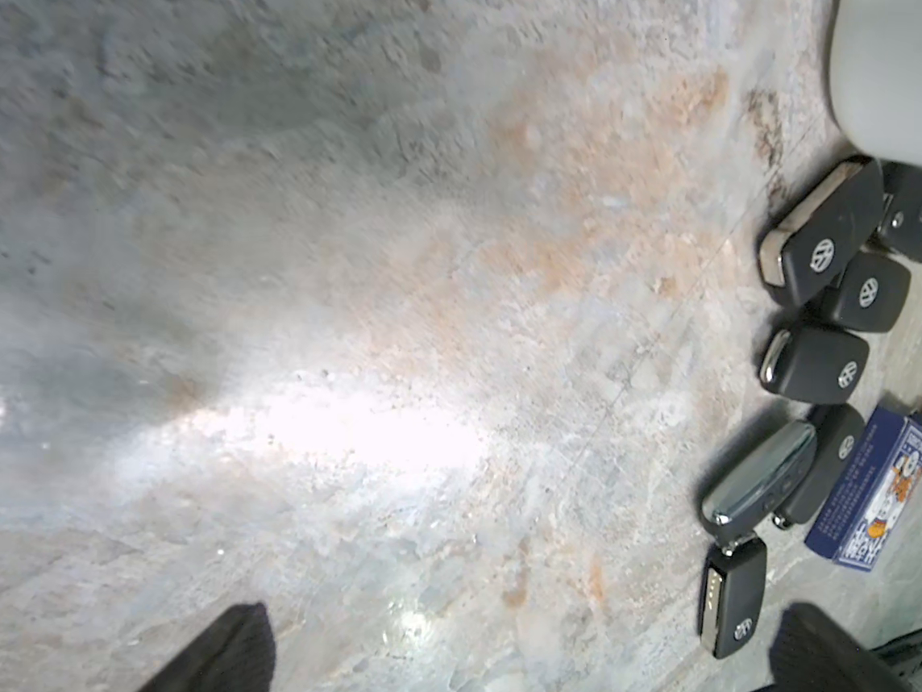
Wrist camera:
Scanning this photo from bottom to top, which do you reach first, the glossy black car key at pixel (733, 572) or the small black chrome-rimmed car key at pixel (862, 300)? Answer: The glossy black car key.
Would pulling the glossy black car key at pixel (733, 572) to the right bring it closer to the centre of the photo? Answer: No.
If this photo were cut into a left photo and a right photo, which one, right or left, would the small black chrome-rimmed car key at pixel (862, 300) mostly fit into? Answer: Right.
